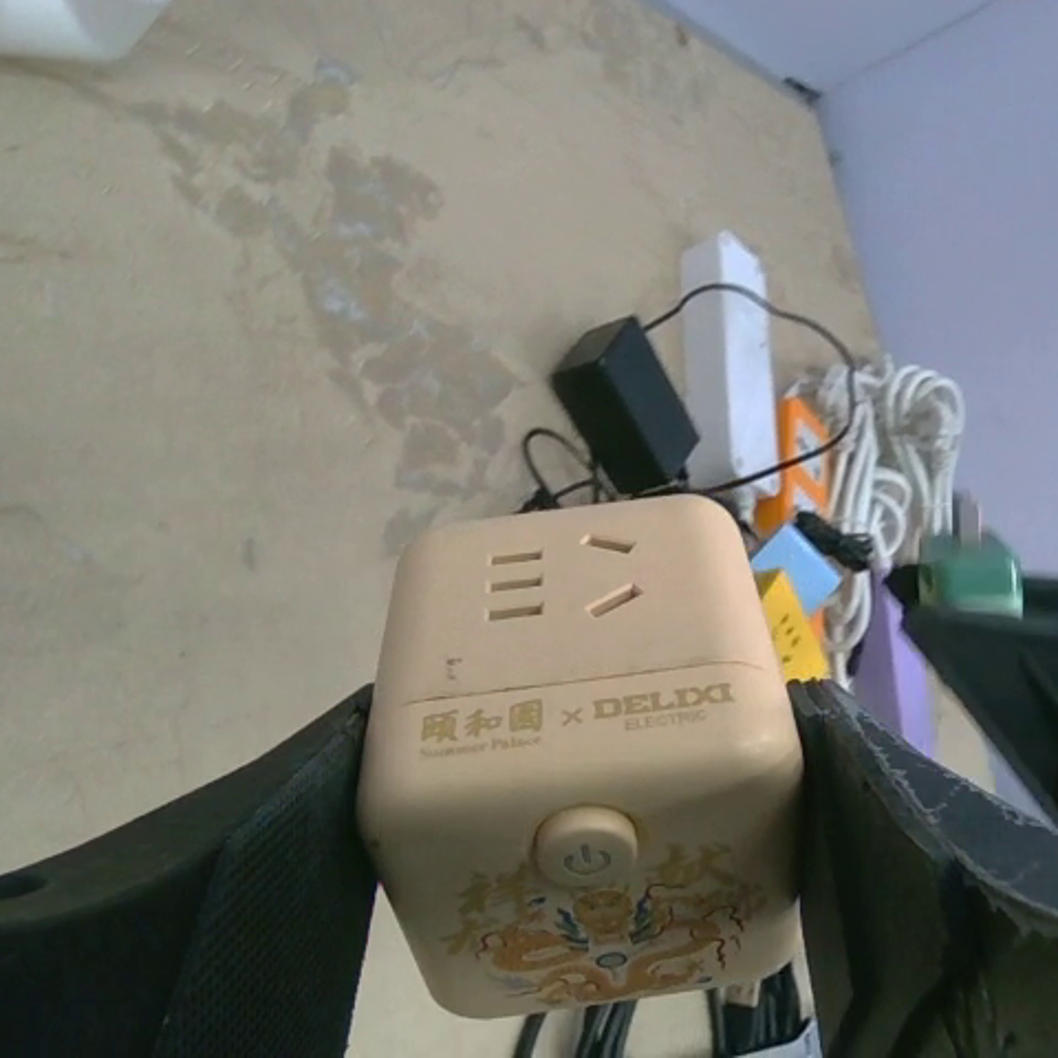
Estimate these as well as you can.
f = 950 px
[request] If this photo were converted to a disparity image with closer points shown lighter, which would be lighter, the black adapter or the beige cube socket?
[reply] The beige cube socket
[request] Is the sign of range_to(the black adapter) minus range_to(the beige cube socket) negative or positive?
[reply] Positive
